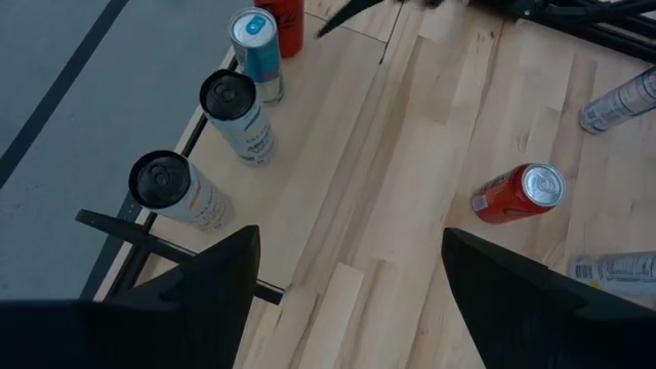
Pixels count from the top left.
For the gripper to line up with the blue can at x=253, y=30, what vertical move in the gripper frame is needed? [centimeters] up by 9.5
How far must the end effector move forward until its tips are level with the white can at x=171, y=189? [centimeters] 17.5
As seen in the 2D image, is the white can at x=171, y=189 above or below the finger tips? above
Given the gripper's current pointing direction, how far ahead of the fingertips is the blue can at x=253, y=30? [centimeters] 30.4
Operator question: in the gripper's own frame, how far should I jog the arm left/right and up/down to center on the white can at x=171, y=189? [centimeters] left by 15.0; down by 4.5
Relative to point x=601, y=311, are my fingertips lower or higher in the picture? higher
